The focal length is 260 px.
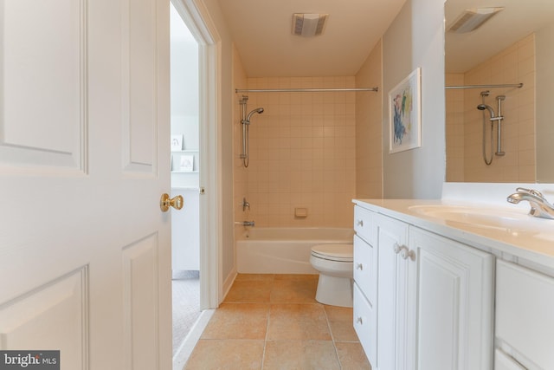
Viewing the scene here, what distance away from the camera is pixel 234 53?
8.49 feet

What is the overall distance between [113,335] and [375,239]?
1.01m

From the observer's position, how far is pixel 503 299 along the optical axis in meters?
0.51

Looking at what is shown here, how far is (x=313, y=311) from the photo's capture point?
1929 millimetres

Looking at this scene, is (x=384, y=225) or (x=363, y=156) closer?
(x=384, y=225)

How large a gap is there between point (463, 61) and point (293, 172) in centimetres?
231

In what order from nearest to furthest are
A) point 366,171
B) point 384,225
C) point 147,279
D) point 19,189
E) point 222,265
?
point 19,189
point 147,279
point 384,225
point 222,265
point 366,171

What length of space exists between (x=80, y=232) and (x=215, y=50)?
5.90 ft

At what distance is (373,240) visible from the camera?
3.92 ft

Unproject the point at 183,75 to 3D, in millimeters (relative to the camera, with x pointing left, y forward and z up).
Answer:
(1006, 2748, 1168)

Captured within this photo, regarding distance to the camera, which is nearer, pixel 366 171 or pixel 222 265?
pixel 222 265

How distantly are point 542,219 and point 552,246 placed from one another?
54 cm

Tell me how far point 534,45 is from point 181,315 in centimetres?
244

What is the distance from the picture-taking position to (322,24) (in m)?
2.21

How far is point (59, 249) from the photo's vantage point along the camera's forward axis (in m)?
0.44

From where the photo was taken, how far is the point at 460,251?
624mm

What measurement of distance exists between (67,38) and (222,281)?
76.9 inches

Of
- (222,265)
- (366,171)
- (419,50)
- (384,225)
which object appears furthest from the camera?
(366,171)

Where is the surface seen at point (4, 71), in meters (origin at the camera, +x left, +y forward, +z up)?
(0.38, 0.36, 0.16)

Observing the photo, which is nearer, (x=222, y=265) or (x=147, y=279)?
(x=147, y=279)

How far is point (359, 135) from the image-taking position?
3.22 m

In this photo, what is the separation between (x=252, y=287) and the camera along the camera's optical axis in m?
2.37

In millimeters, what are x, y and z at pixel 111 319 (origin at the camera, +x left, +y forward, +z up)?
(380, 588, -307)
